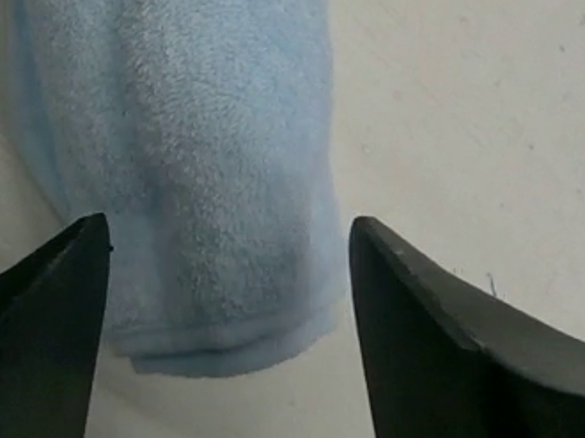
Is the blue towel seen at column 171, row 43 at a distance of less than 0.8 in from the tips of the gripper fingers?
nope
